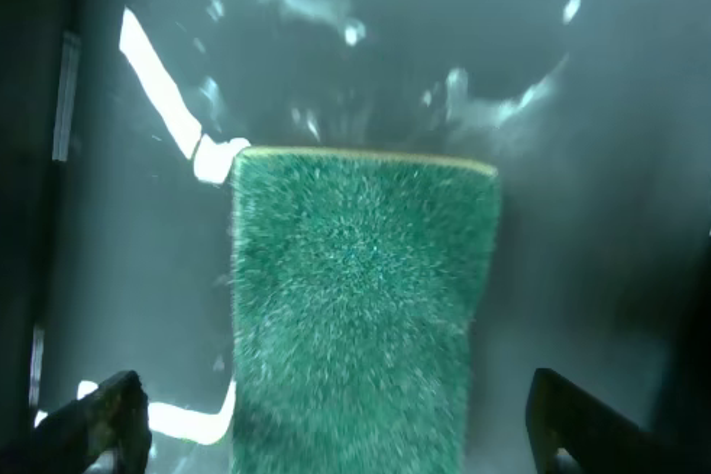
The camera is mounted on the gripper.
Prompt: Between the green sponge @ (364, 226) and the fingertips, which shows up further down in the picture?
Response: The fingertips are further down in the picture.

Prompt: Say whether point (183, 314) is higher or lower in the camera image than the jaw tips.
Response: Point (183, 314) is higher in the camera image.

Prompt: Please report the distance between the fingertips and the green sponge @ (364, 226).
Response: Looks like 3.5 centimetres.

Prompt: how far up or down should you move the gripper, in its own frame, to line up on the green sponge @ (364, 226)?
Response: It's 3.1 centimetres up.

